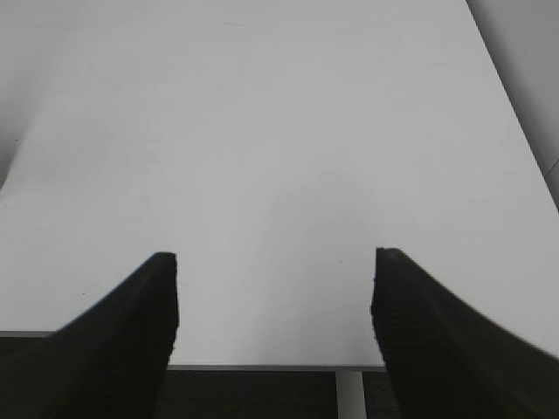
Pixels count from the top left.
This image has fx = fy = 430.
1. Please estimate how far the point at 279,276 lies from the table seen at 272,157. In centimetres, please. Roughly is fine. Reply in plain English.
Around 13 centimeters, point to point.
2. What's the depth of the point at 184,237 in this frame (centimetres)? Roughly is fine. Reply in plain English.
About 40 centimeters from the camera.
3. what depth is the table seen at 272,157 at
In centimetres, please. Roughly is fine. Reply in plain English.
Somewhere near 45 centimeters.
4. The point at 182,57 closer than 25 centimeters to the lens? Write 1 for yes and 0 for no.
0
5. Work out how far the point at 493,74 is from the camera's viewpoint. In centimetres, please. Roughly is fine. Reply in plain English.
I'd say 53 centimeters.
